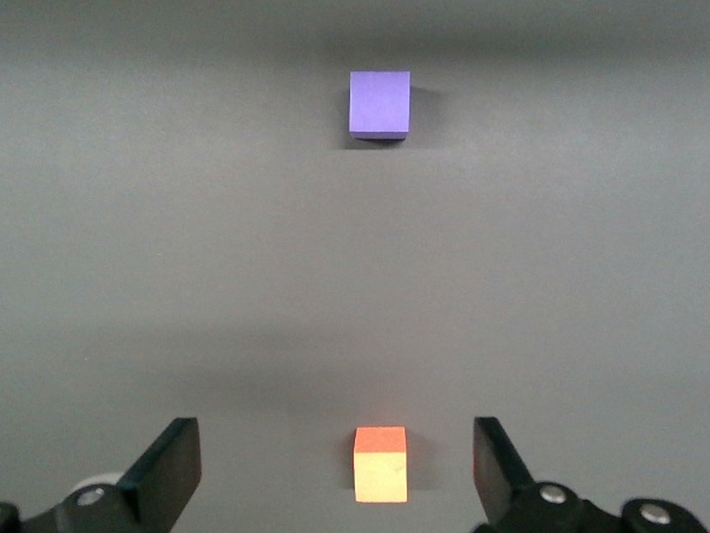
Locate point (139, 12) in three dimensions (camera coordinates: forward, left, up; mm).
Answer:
(536, 248, 292)

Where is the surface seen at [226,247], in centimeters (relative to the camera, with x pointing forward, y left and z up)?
(56.8, 15.6, 2.3)

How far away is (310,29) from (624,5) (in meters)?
0.343

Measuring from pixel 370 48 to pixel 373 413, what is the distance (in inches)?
17.11

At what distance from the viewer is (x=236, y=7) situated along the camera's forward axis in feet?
1.731

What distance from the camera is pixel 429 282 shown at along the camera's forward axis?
0.558 m

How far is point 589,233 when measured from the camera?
21.12 inches

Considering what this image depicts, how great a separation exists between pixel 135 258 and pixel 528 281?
0.478 metres

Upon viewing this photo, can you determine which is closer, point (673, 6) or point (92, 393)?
point (673, 6)

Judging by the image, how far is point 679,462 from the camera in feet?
1.864

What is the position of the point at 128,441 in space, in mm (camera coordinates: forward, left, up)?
(616, 301, -233)

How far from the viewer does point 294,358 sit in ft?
1.913

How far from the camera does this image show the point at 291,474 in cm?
60.7

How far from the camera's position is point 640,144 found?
51.9 centimetres

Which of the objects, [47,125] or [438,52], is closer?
[438,52]

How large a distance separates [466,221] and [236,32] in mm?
342

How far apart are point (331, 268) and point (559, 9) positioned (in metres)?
0.383

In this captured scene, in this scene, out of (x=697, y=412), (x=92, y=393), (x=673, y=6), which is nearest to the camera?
(x=673, y=6)

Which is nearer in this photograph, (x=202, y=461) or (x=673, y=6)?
(x=673, y=6)

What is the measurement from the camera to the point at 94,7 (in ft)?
1.766

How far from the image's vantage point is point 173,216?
0.568 m

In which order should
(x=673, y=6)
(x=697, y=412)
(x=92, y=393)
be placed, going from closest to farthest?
(x=673, y=6), (x=697, y=412), (x=92, y=393)

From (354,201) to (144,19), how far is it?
0.319 m
